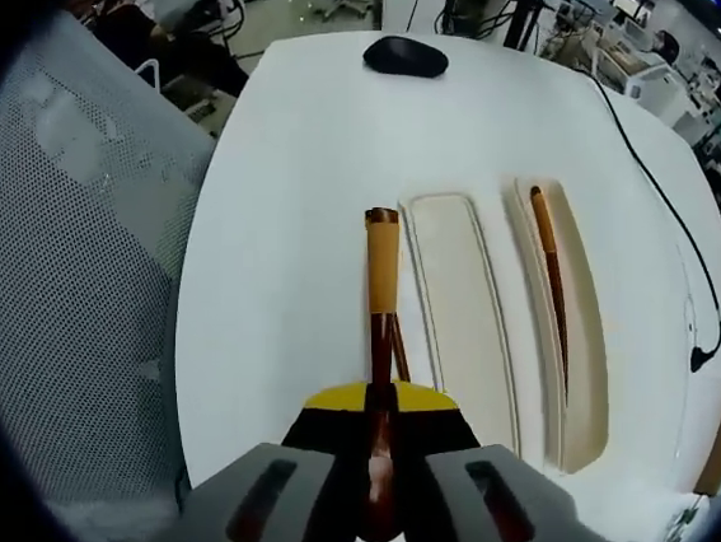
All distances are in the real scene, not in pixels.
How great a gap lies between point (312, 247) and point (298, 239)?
1.3 cm

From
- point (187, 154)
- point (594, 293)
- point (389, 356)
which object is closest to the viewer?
point (389, 356)

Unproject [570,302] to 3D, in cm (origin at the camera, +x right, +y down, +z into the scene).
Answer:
(15.7, 2.5, 15.7)

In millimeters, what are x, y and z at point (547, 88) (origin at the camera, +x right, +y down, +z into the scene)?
(263, -261, 247)

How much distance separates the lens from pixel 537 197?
0.601 feet

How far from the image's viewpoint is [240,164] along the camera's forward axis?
0.216 m

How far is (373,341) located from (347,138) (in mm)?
178

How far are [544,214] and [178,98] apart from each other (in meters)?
2.011

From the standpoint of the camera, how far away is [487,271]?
176 mm

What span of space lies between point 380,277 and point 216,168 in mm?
199

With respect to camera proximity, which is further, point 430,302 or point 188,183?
point 188,183

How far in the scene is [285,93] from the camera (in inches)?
9.66

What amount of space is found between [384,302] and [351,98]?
220 mm

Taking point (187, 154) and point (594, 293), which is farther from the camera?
point (187, 154)

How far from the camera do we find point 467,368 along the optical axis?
6.22 inches

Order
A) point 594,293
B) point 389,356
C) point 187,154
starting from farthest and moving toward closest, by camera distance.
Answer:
point 187,154
point 594,293
point 389,356

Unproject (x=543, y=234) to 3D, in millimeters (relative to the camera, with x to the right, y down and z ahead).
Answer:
(144, -28, 175)

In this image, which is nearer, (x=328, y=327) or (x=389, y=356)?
(x=389, y=356)

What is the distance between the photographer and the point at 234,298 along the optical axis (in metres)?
0.180

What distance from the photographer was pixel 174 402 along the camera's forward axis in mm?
197

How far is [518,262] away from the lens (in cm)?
17.7

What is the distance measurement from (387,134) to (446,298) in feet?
0.494

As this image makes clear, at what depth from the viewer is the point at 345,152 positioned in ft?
0.697
